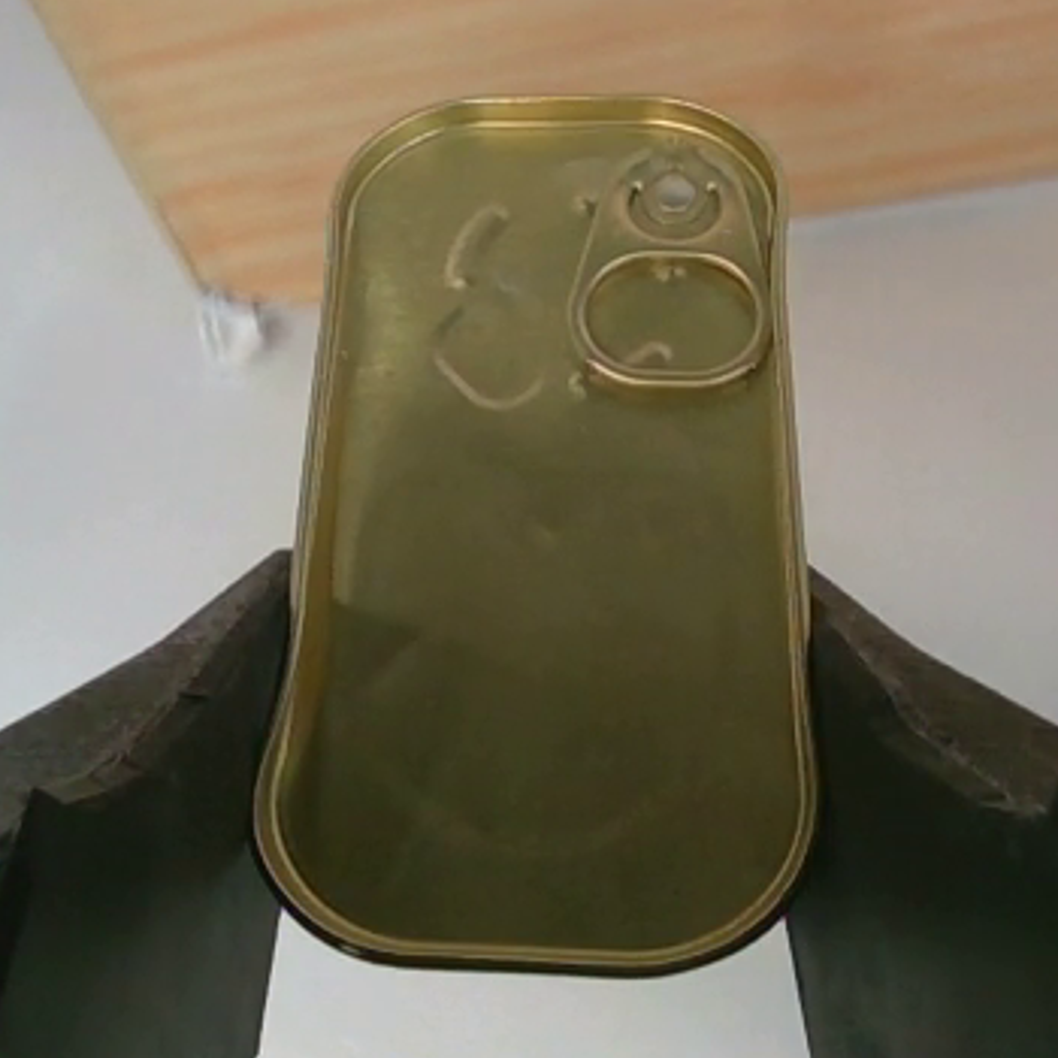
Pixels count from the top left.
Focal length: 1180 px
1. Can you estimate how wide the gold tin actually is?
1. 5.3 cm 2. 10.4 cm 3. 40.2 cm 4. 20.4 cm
1
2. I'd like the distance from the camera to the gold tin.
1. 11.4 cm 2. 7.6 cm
1
